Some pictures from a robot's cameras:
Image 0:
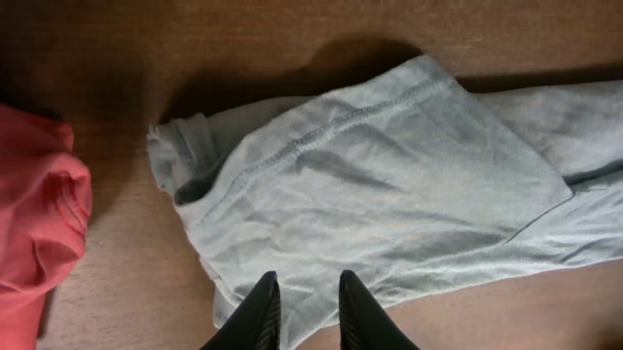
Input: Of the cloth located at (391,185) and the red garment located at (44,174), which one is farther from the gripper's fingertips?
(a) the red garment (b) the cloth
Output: b
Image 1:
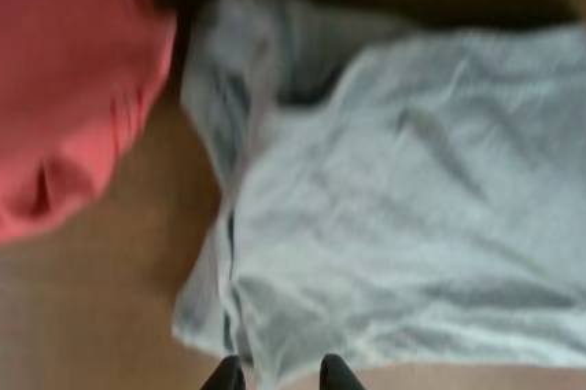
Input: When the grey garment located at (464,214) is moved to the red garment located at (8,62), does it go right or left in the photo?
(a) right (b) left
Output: b
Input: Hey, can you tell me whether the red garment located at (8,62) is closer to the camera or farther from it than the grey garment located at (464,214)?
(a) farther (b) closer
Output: b
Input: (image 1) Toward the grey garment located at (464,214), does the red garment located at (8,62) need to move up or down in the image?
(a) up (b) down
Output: b
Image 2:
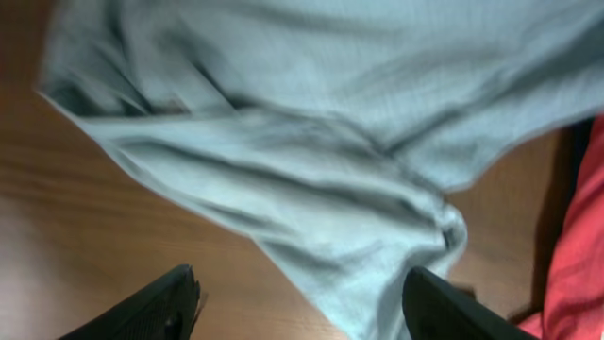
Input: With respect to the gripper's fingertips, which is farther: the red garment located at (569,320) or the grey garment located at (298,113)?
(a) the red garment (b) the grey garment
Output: a
